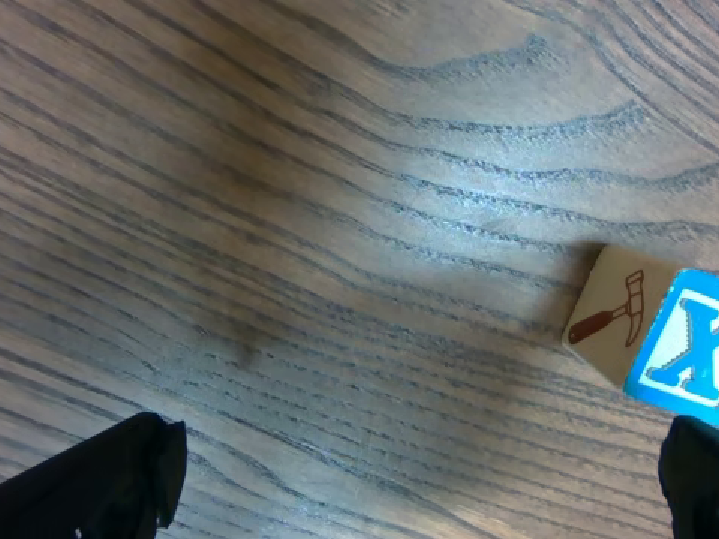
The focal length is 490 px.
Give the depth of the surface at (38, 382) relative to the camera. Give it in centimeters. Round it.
13 cm
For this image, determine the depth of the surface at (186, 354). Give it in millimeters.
127 mm
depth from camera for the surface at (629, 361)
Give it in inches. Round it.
4 in
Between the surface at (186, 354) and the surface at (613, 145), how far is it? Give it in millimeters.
122 mm
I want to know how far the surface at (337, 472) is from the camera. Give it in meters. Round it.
0.14 m
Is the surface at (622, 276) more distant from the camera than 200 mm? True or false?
false
